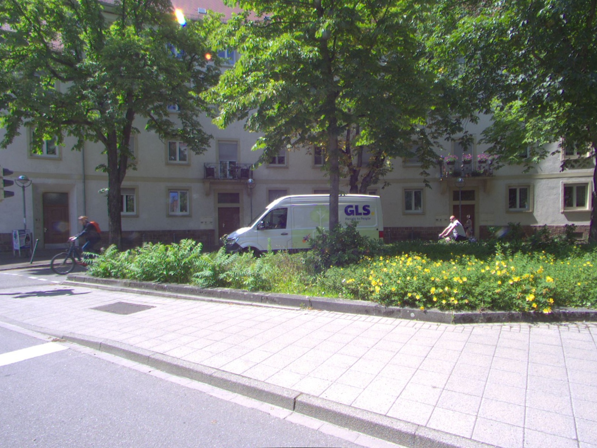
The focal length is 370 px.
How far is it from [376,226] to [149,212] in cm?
1465

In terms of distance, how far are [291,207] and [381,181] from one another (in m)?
12.8

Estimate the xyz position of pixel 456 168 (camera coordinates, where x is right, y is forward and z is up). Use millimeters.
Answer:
(10278, 23876, 3459)

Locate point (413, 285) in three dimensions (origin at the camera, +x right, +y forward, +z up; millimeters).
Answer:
(1697, 5359, -869)

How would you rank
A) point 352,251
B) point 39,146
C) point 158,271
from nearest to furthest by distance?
point 352,251 → point 158,271 → point 39,146

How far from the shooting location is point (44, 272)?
12.4 m

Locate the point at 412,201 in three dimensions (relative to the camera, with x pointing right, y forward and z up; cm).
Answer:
(762, 2439, 144)

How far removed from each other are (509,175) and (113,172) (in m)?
22.8

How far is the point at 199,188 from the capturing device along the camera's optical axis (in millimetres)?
22940

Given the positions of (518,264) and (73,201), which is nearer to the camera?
(518,264)

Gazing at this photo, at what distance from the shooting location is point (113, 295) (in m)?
8.19

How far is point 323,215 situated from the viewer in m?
13.1

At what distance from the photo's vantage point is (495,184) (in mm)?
23176

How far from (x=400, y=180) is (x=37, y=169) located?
21101 millimetres

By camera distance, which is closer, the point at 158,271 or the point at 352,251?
the point at 352,251

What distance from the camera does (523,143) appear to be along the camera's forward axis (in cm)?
1669

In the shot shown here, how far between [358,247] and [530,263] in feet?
10.5

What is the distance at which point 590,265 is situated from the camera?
526 centimetres

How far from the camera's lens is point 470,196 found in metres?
23.8

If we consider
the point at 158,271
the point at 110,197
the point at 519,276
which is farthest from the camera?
the point at 110,197

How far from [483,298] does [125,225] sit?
20859 millimetres

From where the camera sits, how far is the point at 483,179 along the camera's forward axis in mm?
22691

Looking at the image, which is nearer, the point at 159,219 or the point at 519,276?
the point at 519,276
